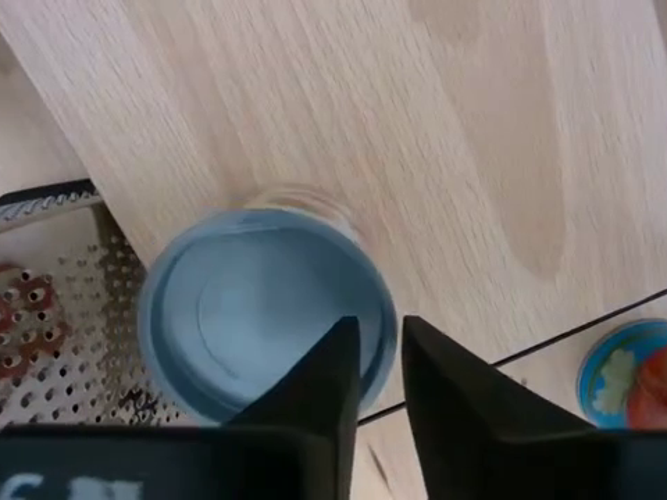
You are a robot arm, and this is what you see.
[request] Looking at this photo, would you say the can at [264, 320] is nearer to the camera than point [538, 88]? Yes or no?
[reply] yes
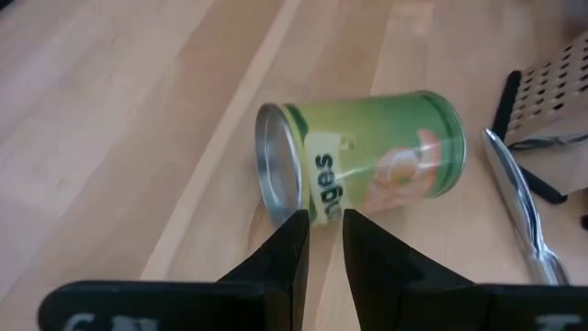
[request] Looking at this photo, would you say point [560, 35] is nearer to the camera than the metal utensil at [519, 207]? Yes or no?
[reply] no
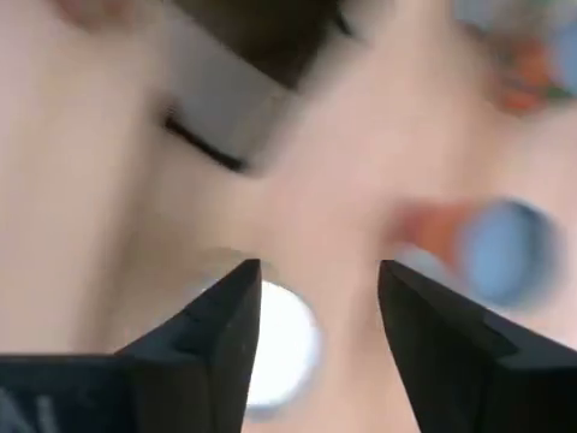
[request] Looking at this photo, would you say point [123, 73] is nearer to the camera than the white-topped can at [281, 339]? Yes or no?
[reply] yes
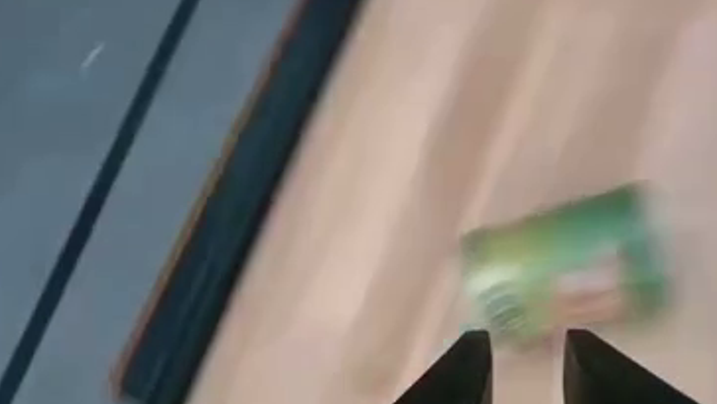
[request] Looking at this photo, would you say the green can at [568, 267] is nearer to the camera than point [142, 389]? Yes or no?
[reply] yes
